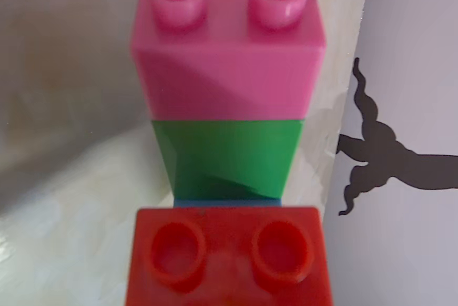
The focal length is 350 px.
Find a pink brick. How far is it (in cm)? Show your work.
Pixel: (227, 39)
Edges: (135, 16), (319, 16)
Apparent size = 319 - 135 = 184 px
Real size ≈ 3.4 cm
Distance from the camera = focal length * real size / apparent size = 350 * 3.4 / 184 = 6.5 cm
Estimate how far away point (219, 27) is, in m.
0.064
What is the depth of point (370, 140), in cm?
56.4
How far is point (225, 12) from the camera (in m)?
0.066
